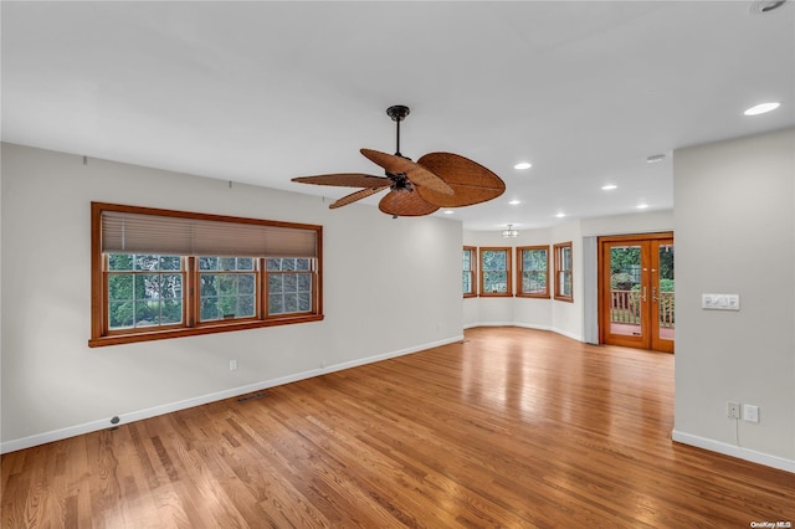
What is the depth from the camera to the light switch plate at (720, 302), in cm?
278.1
